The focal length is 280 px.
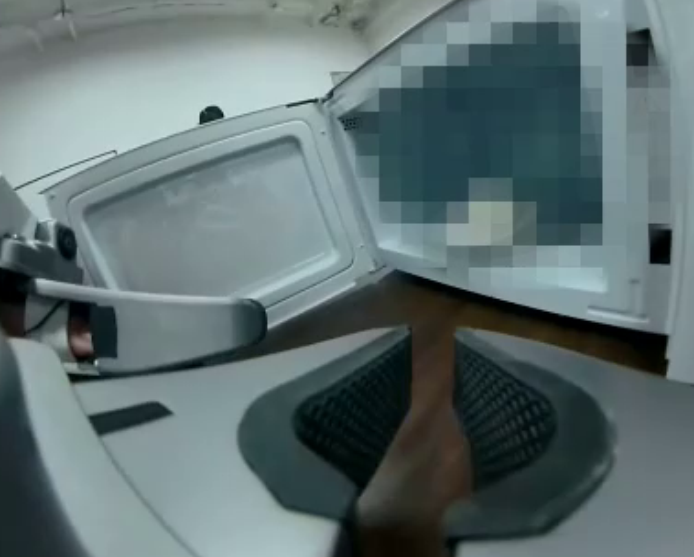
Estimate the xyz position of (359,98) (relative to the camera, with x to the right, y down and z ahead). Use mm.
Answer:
(4, -185, 254)

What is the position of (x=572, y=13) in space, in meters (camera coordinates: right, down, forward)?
(0.103, -0.127, 0.064)

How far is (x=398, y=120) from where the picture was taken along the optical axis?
0.234m

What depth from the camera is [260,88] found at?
3.128 metres

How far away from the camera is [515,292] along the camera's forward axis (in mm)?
205

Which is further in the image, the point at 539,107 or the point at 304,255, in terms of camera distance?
the point at 304,255

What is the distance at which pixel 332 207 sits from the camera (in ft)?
1.149

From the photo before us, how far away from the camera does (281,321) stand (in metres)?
0.372

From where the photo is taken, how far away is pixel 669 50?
1.28 inches

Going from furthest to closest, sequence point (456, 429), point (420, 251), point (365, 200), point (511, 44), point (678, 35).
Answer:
point (365, 200) > point (420, 251) > point (456, 429) > point (511, 44) > point (678, 35)

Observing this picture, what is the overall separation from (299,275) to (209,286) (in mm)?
108

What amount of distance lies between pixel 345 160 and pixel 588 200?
11.13 inches

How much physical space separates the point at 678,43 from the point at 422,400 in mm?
251

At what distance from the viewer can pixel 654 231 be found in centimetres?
8.9

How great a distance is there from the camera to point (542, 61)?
0.317 ft

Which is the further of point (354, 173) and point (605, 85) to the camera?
point (354, 173)

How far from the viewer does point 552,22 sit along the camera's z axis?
0.077m

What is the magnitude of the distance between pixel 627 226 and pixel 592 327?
0.102m

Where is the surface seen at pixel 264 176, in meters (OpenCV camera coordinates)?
(-0.103, -0.115, 0.326)

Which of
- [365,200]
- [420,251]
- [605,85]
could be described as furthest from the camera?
[365,200]

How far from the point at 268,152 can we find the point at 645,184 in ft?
1.174

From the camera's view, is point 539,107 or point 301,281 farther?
point 301,281

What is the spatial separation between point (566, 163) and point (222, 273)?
0.363 metres
